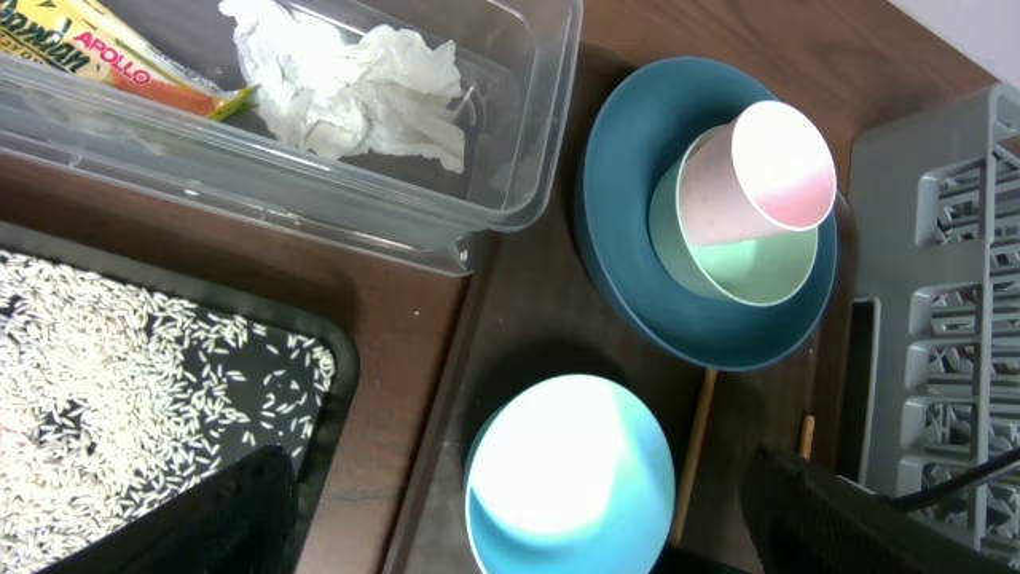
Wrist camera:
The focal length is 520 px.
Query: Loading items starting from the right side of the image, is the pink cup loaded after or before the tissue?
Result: before
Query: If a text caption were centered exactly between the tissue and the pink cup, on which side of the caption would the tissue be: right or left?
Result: left
